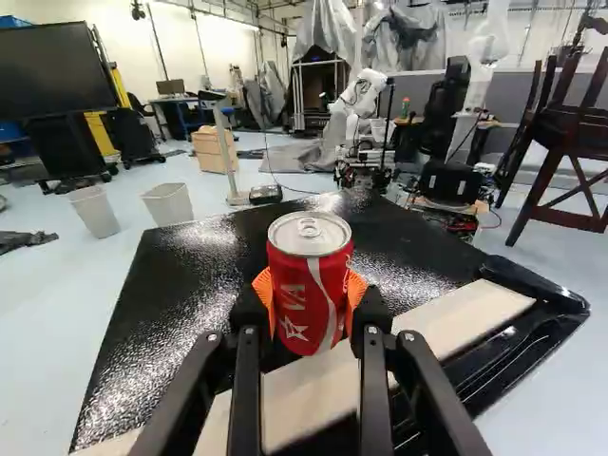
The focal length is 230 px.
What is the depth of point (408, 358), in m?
0.113
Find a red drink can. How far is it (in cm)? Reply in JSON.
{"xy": [302, 317], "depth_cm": 15.8}
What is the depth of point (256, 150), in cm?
471.4
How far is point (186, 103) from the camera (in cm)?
559.8
